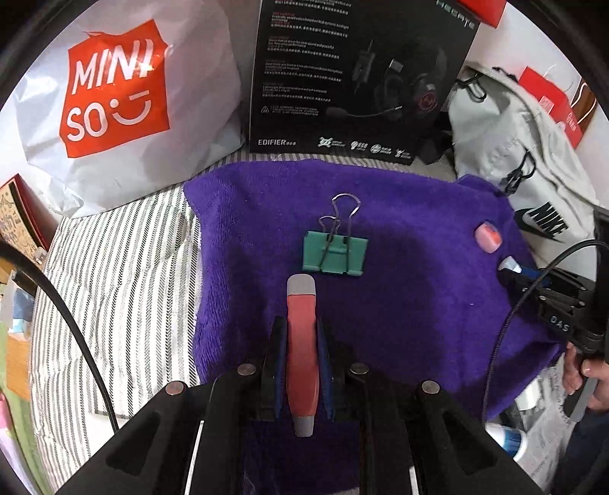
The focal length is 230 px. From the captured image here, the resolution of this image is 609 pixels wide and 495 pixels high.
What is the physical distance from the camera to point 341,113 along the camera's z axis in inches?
7.76

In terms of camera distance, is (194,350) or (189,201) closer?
(194,350)

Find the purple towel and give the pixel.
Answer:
(400,316)

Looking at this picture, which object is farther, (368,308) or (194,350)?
(368,308)

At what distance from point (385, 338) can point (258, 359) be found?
9.3 centimetres

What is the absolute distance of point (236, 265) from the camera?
13.0 centimetres

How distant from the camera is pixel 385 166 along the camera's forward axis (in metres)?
0.26

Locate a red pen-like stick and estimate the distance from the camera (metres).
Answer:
(302, 354), 0.109 metres

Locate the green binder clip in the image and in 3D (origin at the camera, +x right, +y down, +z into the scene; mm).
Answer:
[335,253], at (23, -7, 154)

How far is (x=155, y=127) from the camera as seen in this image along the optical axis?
112 millimetres

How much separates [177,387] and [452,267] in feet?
0.73

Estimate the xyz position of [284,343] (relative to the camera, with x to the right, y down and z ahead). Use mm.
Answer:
(-7, 34, 97)

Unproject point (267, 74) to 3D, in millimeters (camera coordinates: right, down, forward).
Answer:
(-28, -164, 151)

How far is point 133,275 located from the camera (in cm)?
14.3

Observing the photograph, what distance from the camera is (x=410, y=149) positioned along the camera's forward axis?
0.24 metres

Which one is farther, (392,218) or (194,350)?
(392,218)

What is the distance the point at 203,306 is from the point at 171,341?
0.154 ft

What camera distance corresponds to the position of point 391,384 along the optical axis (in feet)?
0.22

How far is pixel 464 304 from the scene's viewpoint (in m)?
0.17
